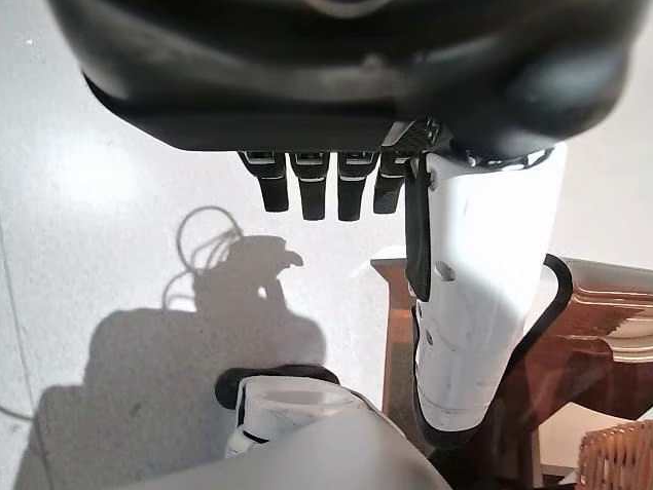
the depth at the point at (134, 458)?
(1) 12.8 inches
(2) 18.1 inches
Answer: 2
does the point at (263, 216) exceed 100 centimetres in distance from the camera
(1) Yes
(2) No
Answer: 2
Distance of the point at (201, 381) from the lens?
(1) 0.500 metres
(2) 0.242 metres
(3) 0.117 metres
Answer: 1
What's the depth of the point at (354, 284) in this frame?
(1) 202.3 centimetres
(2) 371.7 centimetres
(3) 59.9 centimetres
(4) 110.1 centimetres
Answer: 3
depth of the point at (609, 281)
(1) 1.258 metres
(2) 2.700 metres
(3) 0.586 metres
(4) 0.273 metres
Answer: 4
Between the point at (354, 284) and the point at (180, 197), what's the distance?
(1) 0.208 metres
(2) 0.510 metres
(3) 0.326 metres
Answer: 3
